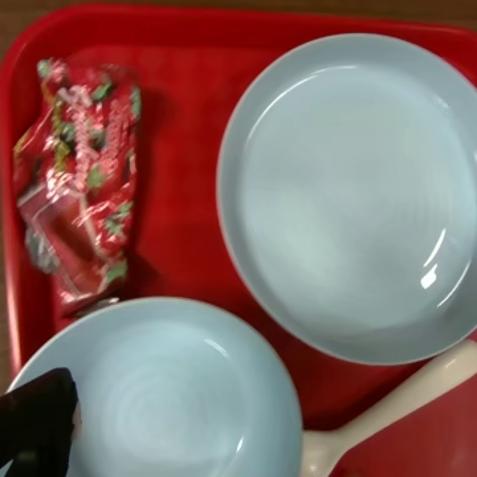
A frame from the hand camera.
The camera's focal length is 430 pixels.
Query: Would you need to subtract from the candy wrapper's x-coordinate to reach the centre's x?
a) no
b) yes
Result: a
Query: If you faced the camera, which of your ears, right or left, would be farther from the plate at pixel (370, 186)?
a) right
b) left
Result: a
